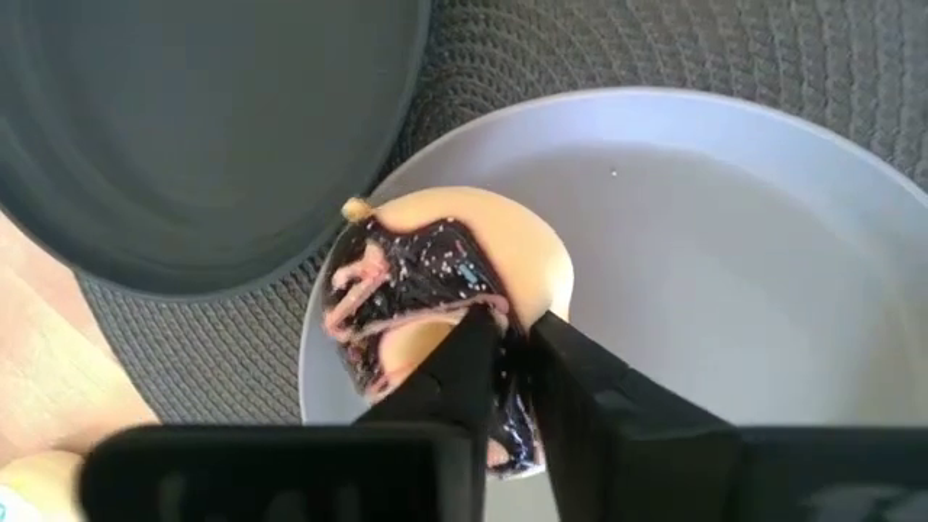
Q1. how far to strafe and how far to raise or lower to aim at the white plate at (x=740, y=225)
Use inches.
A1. Right 2.6 inches, up 0.8 inches

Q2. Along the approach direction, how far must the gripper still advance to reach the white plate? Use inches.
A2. 1.0 inches

